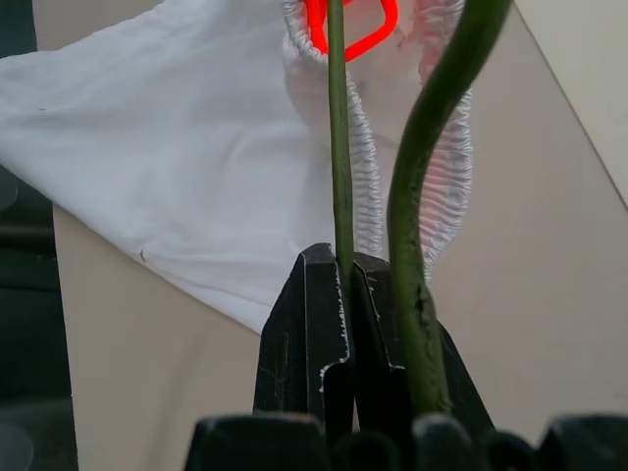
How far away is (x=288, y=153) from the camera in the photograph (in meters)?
0.24

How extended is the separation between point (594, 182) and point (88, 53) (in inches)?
14.22

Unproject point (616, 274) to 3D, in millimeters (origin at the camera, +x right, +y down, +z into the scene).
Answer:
(201, 27, 250)

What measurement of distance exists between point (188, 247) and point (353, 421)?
17.5 centimetres

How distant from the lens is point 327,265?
2.96 inches

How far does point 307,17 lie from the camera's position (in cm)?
14.7

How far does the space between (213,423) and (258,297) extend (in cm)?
16.6

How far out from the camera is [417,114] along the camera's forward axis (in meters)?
0.06

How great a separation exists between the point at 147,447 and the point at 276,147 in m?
0.18

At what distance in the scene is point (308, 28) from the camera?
14.8 centimetres

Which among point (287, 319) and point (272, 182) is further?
point (272, 182)

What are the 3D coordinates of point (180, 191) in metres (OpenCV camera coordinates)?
(-0.076, -0.025, 0.230)

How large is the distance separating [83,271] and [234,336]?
0.297ft

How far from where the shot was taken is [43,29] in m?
0.25

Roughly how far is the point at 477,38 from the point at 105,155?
22.8 cm

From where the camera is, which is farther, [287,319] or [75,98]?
[75,98]

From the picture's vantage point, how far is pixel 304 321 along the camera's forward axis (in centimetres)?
6.3

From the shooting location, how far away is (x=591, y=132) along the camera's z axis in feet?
0.96

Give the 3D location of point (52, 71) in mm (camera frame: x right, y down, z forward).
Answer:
(-161, -102, 242)

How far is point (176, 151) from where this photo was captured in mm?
239
